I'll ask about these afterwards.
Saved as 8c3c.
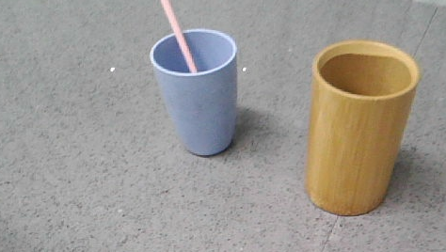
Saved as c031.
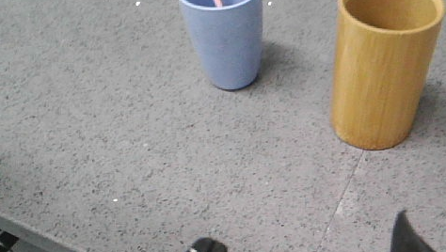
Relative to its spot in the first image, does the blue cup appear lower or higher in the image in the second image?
Higher
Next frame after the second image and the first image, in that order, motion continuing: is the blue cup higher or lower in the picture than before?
Lower
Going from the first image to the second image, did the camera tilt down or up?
Down
